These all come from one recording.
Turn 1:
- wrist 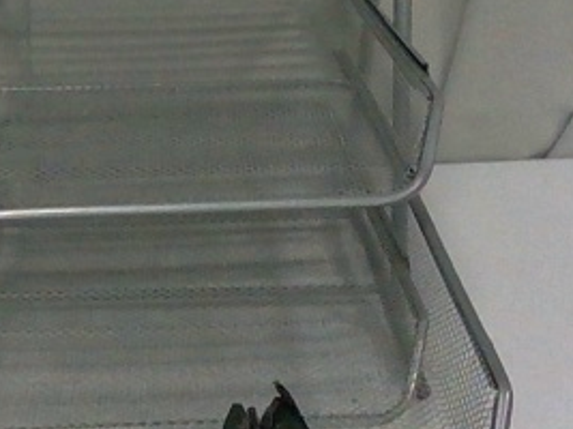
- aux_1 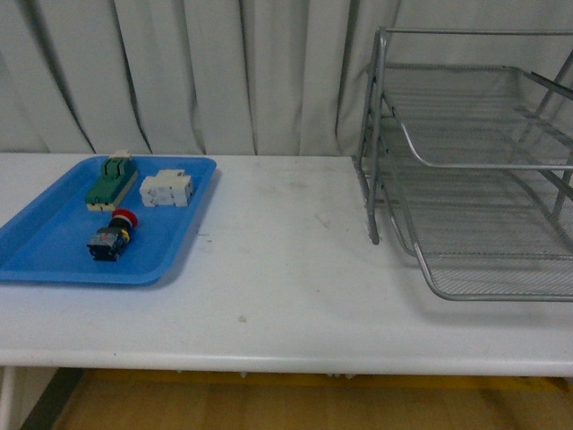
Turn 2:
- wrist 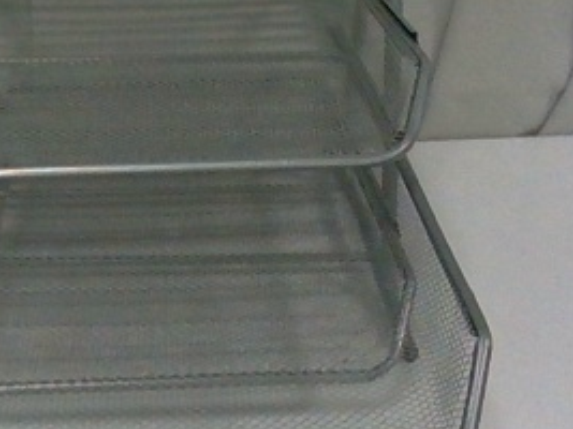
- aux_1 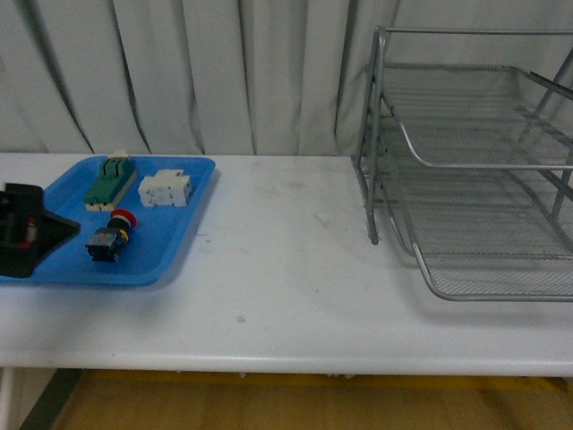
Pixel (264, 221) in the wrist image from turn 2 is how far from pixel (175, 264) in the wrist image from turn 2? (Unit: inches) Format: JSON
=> {"estimate_in": 3.4}
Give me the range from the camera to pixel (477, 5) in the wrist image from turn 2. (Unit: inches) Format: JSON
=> {"estimate_in": 28.1}
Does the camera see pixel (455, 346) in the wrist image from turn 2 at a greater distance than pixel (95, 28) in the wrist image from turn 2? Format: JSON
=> {"estimate": false}
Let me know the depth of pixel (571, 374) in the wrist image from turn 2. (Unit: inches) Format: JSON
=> {"estimate_in": 20.8}
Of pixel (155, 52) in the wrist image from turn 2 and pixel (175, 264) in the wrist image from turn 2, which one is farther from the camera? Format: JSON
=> {"estimate": "pixel (155, 52) in the wrist image from turn 2"}
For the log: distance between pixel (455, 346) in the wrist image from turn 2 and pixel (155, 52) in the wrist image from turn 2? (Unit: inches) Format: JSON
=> {"estimate_in": 16.6}
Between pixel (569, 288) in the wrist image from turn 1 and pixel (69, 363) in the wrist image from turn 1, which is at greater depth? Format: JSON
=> {"estimate": "pixel (569, 288) in the wrist image from turn 1"}
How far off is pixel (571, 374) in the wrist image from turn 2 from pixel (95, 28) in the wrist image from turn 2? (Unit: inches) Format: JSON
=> {"estimate_in": 16.8}
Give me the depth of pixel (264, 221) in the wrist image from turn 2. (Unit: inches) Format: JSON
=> {"estimate_in": 25.7}
